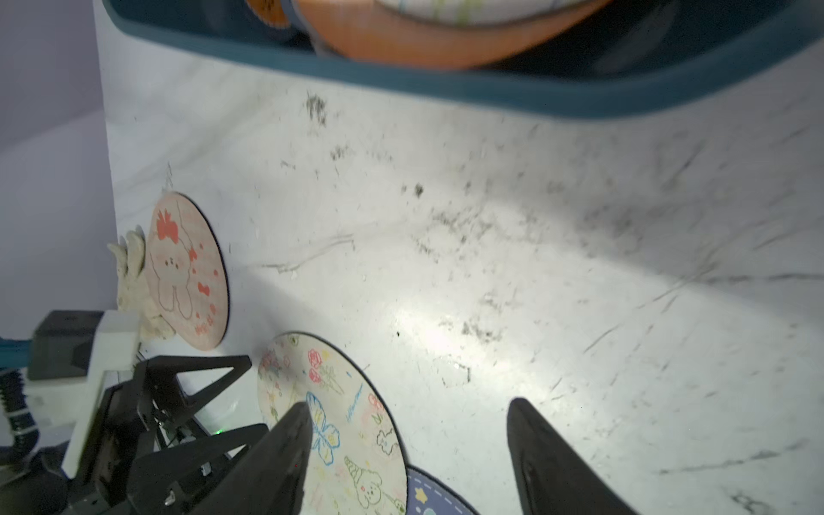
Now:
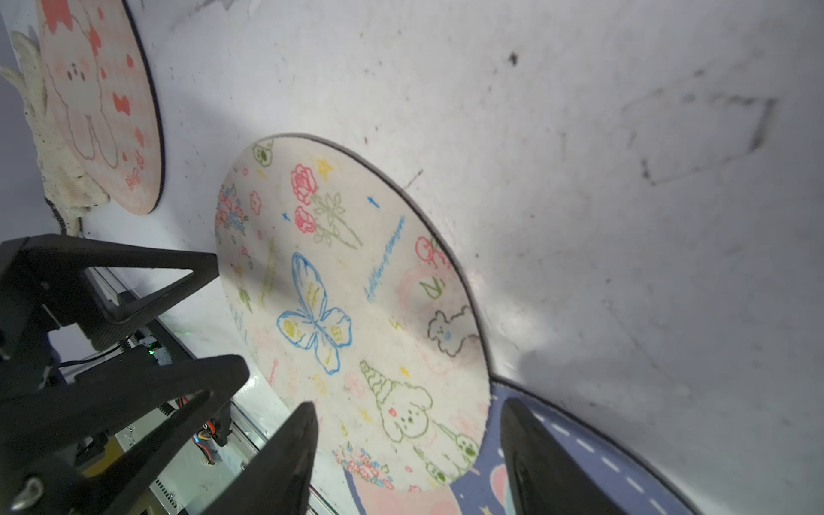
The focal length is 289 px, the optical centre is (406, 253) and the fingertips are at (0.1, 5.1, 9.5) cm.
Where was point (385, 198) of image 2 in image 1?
[354, 373]
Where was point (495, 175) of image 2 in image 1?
[398, 372]
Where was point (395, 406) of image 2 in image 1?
[363, 484]
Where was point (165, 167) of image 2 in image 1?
[227, 328]
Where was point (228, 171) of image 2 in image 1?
[270, 341]
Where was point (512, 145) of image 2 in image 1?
[402, 363]
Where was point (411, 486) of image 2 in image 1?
out of view
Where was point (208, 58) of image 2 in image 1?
[266, 287]
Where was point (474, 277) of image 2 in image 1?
[394, 414]
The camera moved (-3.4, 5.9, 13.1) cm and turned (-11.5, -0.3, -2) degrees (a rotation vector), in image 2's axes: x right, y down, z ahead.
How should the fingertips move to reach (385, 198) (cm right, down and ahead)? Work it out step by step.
Match in image 1: (354, 373)
Lens distortion: small, but non-square pixels can throw off triangulation
Depth by eye ≈ 10.8 cm
Right of the camera ≈ -0.8 cm
Down from the camera ≈ -1.9 cm
Offset = (right, down, depth) - fingertips = (-0.8, -1.9, 10.8) - (0.1, 5.1, 9.5) = (-0.9, -7.0, 1.3) cm
Between the fingers? no
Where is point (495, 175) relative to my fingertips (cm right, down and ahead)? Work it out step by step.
Match in image 1: (398, 372)
Lens distortion: small, but non-square pixels can throw off triangulation
Depth by eye ≈ 8.7 cm
Right of the camera = (x - centre x) * depth / focal length = (495 - 406) * 8.7 / 289 = 2.7 cm
Down from the camera = (y - centre y) * depth / focal length = (175 - 253) * 8.7 / 289 = -2.3 cm
Offset = (right, down, depth) - fingertips = (2.7, -2.3, 8.7) - (0.1, 5.1, 9.5) = (2.6, -7.4, -0.8) cm
Between the fingers? no
